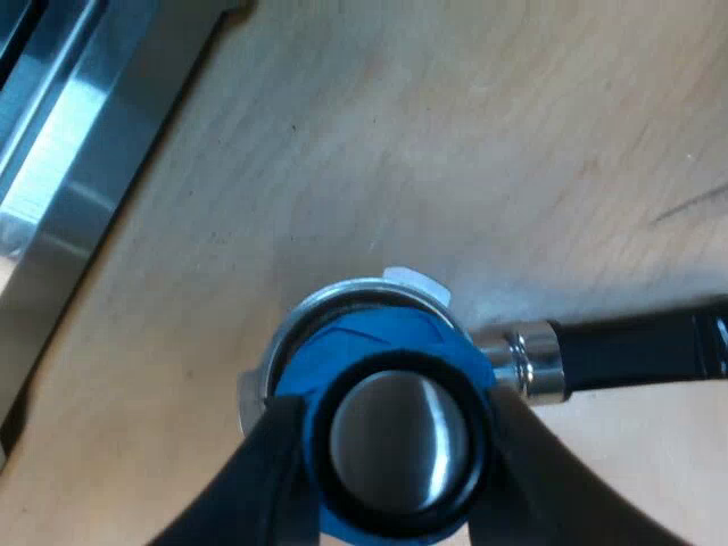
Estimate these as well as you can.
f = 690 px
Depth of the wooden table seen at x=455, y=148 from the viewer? 247 millimetres
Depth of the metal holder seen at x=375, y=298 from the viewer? 181 millimetres
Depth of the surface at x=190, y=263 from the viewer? 247 millimetres
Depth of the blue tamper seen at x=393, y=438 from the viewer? 89 millimetres
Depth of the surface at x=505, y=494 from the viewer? 93 millimetres
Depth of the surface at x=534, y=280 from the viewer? 243 millimetres
